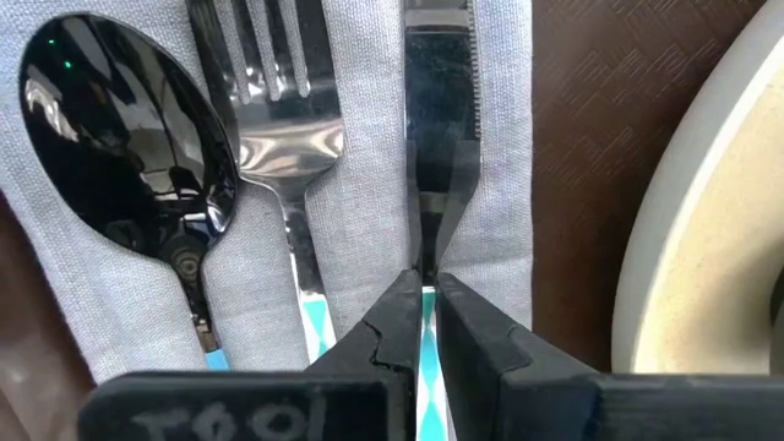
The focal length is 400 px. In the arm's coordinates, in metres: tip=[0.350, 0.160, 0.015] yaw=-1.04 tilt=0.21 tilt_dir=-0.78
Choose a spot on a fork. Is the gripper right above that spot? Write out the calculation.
Fork: pixel (271, 83)
Where the gripper would land: (431, 291)
Gap right in the picture ≈ -0.038 m
Gap up in the picture ≈ 0.055 m
Picture right, in the arm's axes = (cos(yaw), sin(yaw)) = (cos(-1.04), sin(-1.04)) = (0.506, -0.862)
Picture up, in the arm's axes = (-sin(yaw), cos(yaw)) = (0.862, 0.506)
Move = gap right * picture right + gap up * picture up = -0.038 * (0.506, -0.862) + 0.055 * (0.862, 0.506) = (0.028, 0.061) m
New position = tip + move = (0.350, 0.160) + (0.028, 0.061) = (0.378, 0.221) m
Distance to move = sqrt(0.028^2 + 0.061^2) = 0.067 m
Lined up (within 0.02 m)? 0.067 >= 0.02, so no
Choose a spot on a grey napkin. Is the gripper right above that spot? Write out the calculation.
Grey napkin: pixel (118, 292)
Where the gripper would land: (431, 291)
Gap right in the picture ≈ -0.078 m
Gap up in the picture ≈ 0.007 m
Picture right, in the arm's axes = (cos(yaw), sin(yaw)) = (cos(-1.04), sin(-1.04)) = (0.506, -0.862)
Picture up, in the arm's axes = (-sin(yaw), cos(yaw)) = (0.862, 0.506)
Move = gap right * picture right + gap up * picture up = -0.078 * (0.506, -0.862) + 0.007 * (0.862, 0.506) = (-0.033, 0.071) m
New position = tip + move = (0.350, 0.160) + (-0.033, 0.071) = (0.317, 0.231) m
Distance to move = sqrt((-0.033)^2 + 0.071^2) = 0.078 m
Lined up (within 0.02 m)? 0.078 >= 0.02, so no
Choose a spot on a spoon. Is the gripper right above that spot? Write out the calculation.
Spoon: pixel (126, 132)
Where the gripper would land: (431, 291)
Gap right in the picture ≈ -0.065 m
Gap up in the picture ≈ 0.045 m
Picture right, in the arm's axes = (cos(yaw), sin(yaw)) = (cos(-1.04), sin(-1.04)) = (0.506, -0.862)
Picture up, in the arm's axes = (-sin(yaw), cos(yaw)) = (0.862, 0.506)
Move = gap right * picture right + gap up * picture up = -0.065 * (0.506, -0.862) + 0.045 * (0.862, 0.506) = (0.006, 0.079) m
New position = tip + move = (0.350, 0.160) + (0.006, 0.079) = (0.356, 0.239) m
Distance to move = sqrt(0.006^2 + 0.079^2) = 0.079 m
Lined up (within 0.02 m)? 0.079 >= 0.02, so no
